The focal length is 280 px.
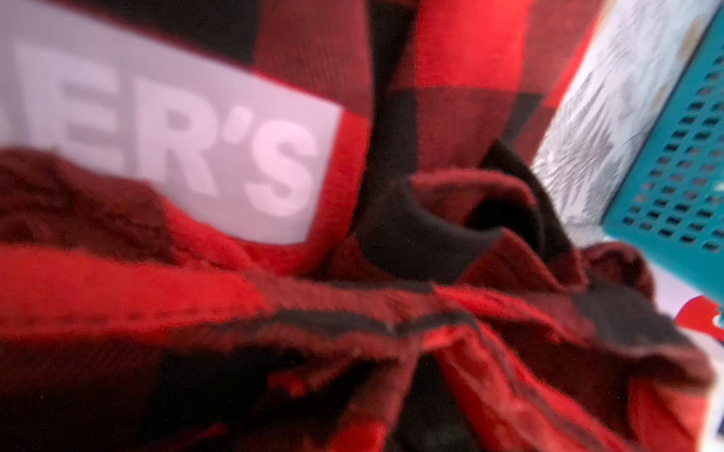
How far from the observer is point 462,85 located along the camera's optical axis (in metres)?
0.084

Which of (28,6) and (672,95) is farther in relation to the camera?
(672,95)

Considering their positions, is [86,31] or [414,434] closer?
[86,31]

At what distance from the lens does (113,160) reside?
5.7 centimetres

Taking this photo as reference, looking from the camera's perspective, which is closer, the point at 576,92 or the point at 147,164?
the point at 147,164

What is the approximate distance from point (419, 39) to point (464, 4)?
0.48 inches

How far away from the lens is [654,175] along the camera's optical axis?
270 millimetres

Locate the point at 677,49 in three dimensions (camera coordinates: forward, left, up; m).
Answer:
(0.237, -0.233, 0.122)

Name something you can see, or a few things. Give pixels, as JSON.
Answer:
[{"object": "turquoise perforated basket", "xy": [690, 152]}]

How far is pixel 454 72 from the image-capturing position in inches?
3.21

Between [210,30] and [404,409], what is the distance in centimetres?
9.4

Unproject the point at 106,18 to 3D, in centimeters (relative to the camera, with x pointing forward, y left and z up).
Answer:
(4.9, 4.5, 3.5)

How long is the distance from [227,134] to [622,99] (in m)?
0.263

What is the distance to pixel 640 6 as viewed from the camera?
175 millimetres

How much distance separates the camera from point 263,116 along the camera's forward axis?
0.067m

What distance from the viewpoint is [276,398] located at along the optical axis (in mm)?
59

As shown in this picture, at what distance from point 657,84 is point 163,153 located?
335 mm

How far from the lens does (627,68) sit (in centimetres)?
19.8
